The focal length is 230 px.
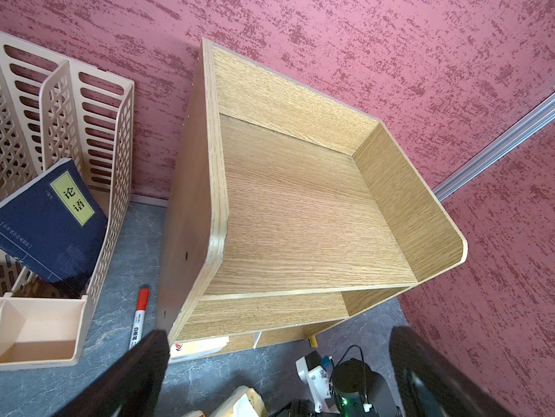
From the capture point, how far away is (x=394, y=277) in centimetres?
31.6

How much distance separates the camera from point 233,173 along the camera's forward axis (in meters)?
0.285

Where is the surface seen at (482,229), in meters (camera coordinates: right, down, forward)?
(0.587, 0.056, 0.661)

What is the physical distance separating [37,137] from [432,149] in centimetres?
88.2

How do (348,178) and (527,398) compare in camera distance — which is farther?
(527,398)

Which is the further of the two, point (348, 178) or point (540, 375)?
point (540, 375)

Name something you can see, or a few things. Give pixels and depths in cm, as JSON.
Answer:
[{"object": "navy booklet", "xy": [47, 220], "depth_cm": 34.5}]

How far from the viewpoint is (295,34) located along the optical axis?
1.232 ft

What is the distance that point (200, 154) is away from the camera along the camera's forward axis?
0.649 feet

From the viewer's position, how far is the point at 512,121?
1.970 ft

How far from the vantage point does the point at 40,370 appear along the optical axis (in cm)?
34.5

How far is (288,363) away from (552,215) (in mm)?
698

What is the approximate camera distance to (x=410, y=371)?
8.2 centimetres

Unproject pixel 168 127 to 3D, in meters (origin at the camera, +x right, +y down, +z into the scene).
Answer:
(-0.218, -0.153, 0.470)

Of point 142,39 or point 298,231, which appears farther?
point 142,39

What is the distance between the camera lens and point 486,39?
16.77 inches

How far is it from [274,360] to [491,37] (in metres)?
0.722

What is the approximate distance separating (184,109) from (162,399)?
1.548 ft
